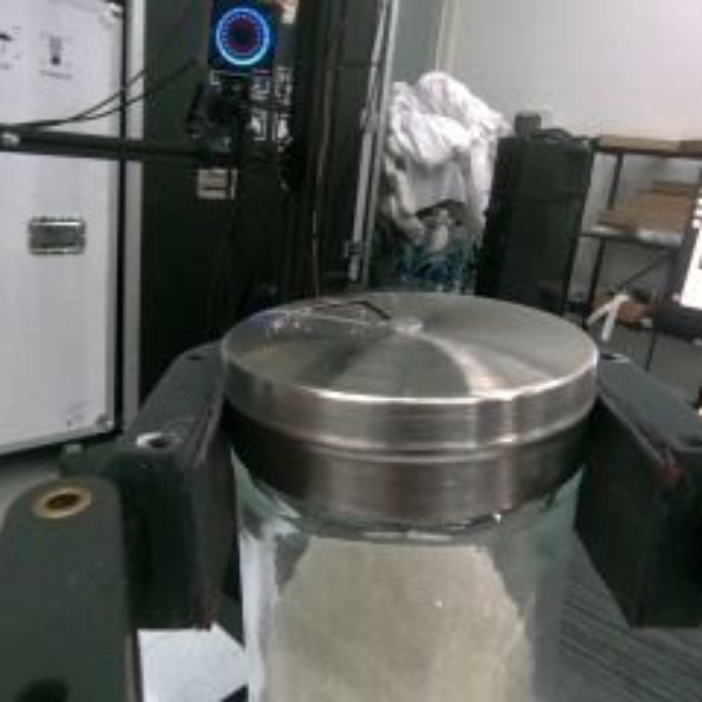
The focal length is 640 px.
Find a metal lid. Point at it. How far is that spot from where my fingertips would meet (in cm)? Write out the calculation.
Where the fingertips would meet: pixel (386, 386), depth ~ 11.2 cm
Metal lid: pixel (410, 396), depth ~ 7.0 cm
Ahead = object depth - fingertip depth = 7.0 - 11.2 = -4.2 cm
Right of the fingertips ~ -0.1 cm
Down from the fingertips ~ -0.1 cm
Distance = sqrt(ahead**2 + right**2 + down**2) = sqrt((-4.2)**2 + (-0.1)**2 + (-0.1)**2) = 4.2 cm
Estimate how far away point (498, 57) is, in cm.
323.1
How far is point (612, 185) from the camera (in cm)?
303.0
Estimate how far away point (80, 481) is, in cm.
7.0
